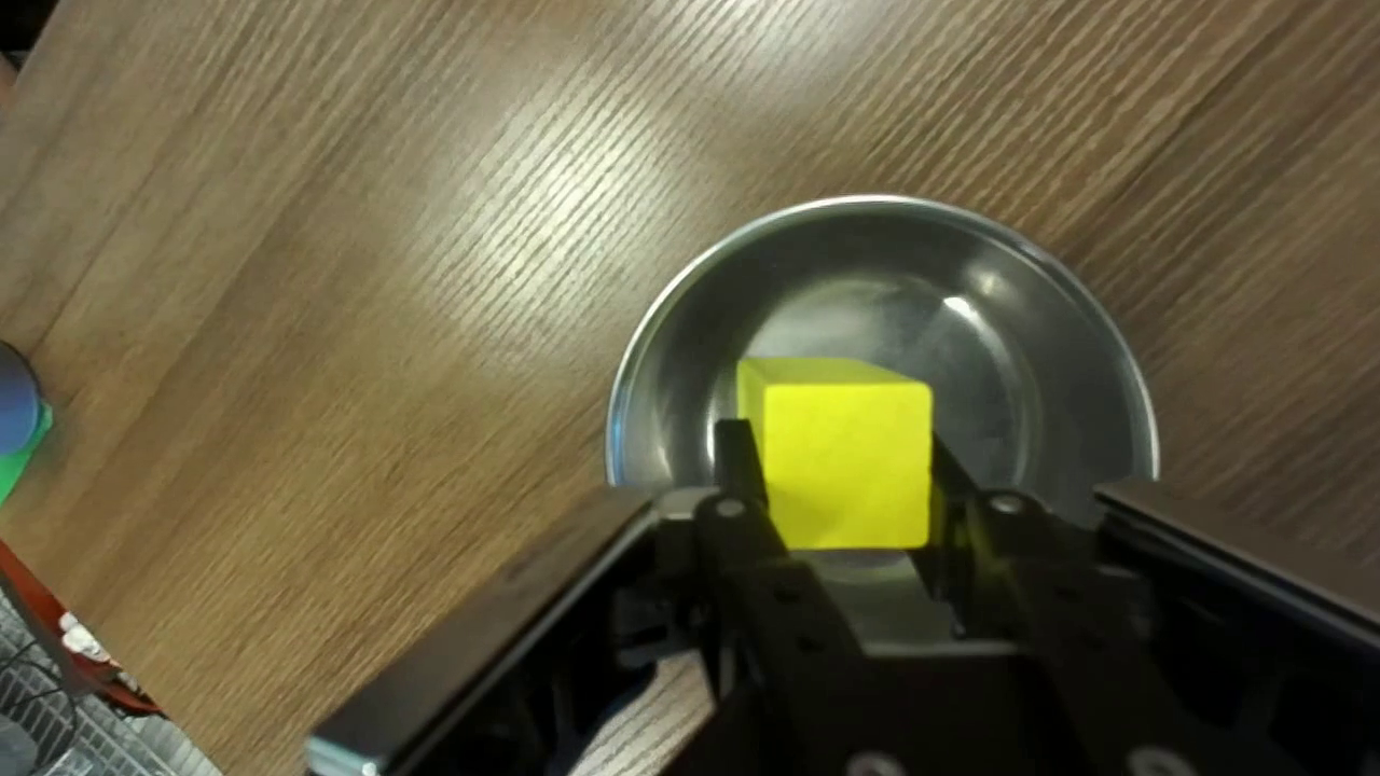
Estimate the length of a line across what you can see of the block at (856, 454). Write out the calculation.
Real size ≈ 3.3 cm
Edges: (759, 454), (933, 454)
Apparent size = 933 − 759 = 174 px
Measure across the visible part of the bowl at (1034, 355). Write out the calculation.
Real size ≈ 11.4 cm
Edges: (635, 332), (1136, 364)
Apparent size = √((1136 − 635)² + (364 − 332)²) = 502 px
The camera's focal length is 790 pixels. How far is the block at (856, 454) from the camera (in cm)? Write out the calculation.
Distance = focal length × real size / apparent size = 790 × 3.3 / 174 = 15.0 cm
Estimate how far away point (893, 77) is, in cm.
21.4
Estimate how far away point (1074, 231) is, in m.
0.212
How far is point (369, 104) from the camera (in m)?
0.245
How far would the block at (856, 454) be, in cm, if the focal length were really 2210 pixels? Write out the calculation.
Distance = focal length × real size / apparent size = 2210 × 3.3 / 174 = 41.9 cm
